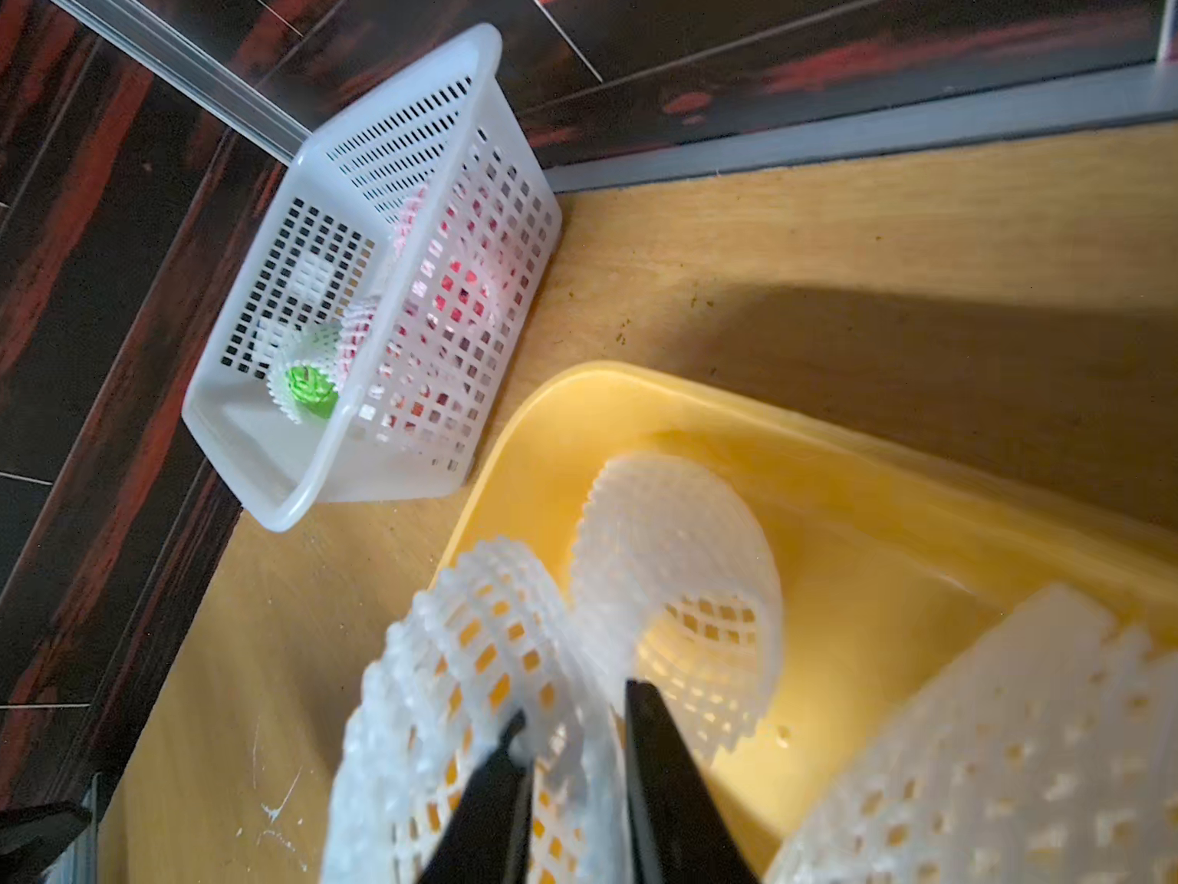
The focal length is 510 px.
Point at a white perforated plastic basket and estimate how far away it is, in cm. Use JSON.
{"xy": [398, 140], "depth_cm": 39.2}
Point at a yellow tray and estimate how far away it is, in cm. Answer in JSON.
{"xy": [914, 546], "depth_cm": 15.6}
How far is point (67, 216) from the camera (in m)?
0.507
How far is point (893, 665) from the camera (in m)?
0.154
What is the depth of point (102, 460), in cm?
56.4
